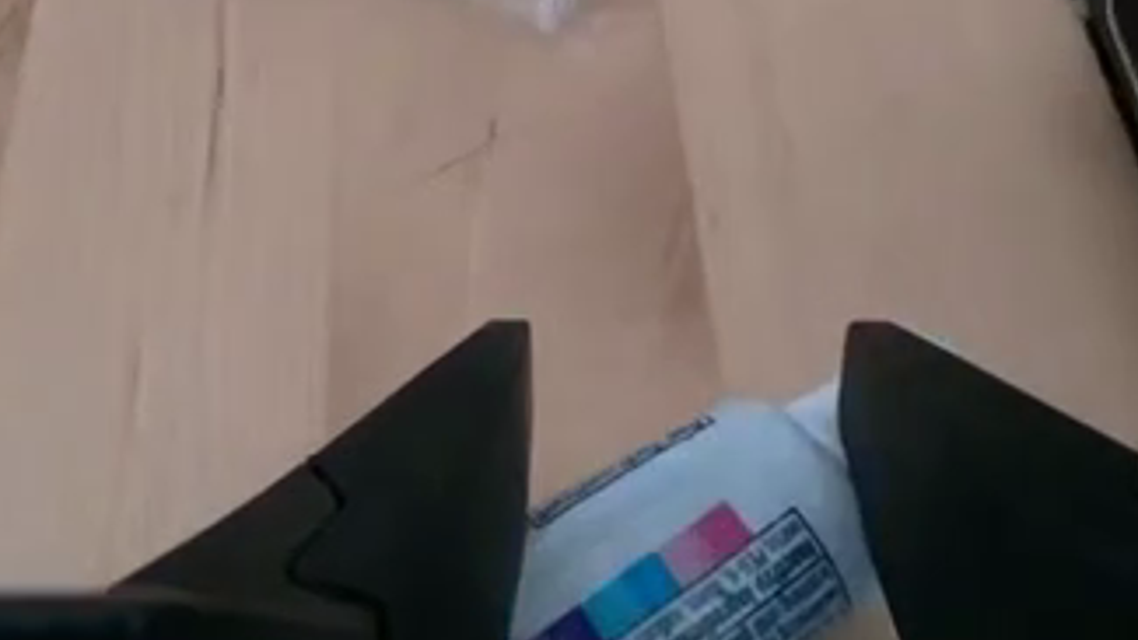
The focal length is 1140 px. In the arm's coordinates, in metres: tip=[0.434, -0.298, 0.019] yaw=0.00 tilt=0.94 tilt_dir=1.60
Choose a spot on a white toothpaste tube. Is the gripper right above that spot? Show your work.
White toothpaste tube: pixel (667, 592)
Where the gripper would land: (692, 424)
Offset right in the image ~ -0.004 m
Offset up in the image ~ -0.018 m
Image right, in the arm's axes = (cos(yaw), sin(yaw)) = (cos(0.00), sin(0.00)) = (1.000, 0.000)
Image up, in the arm's axes = (-sin(yaw), cos(yaw)) = (0.000, 1.000)
Move = offset right * image right + offset up * image up = -0.004 * (1.000, 0.000) + (-0.018) * (0.000, 1.000) = (-0.004, -0.018) m
Target = tip + move = (0.434, -0.298) + (-0.004, -0.018) = (0.430, -0.316) m
Distance to move = sqrt((-0.004)**2 + (-0.018)**2) = 0.018 m
Lined up (within 0.02 m)? 0.018 < 0.02, so yes
